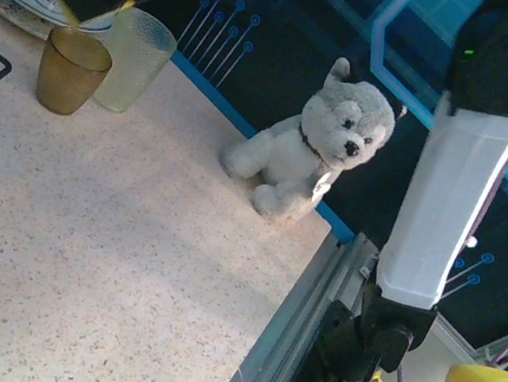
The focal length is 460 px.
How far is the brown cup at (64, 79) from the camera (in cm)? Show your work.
Physical size ≈ 9.5 cm
Endpoints: (48, 109), (88, 35)
Size in pixels = sqrt((88 - 48)^2 + (109 - 35)^2) = 84 px
Depth = focal length * physical size / size in pixels = 460 * 9.5 / 84 = 52.0 cm
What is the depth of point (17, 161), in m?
0.464
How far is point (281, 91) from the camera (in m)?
0.787
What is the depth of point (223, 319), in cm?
49.6
